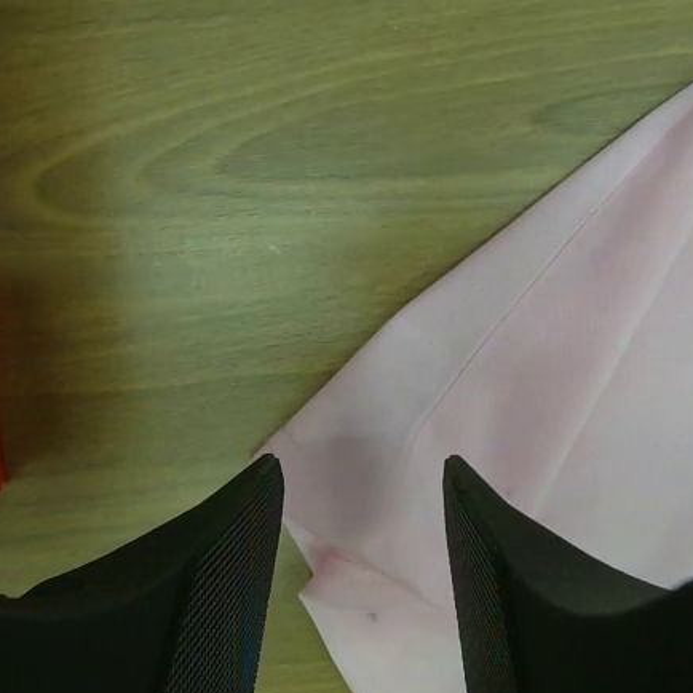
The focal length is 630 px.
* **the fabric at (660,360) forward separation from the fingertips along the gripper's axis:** 0.05 m
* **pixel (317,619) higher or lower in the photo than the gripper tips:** lower
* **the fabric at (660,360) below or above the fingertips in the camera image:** above
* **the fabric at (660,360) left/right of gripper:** right
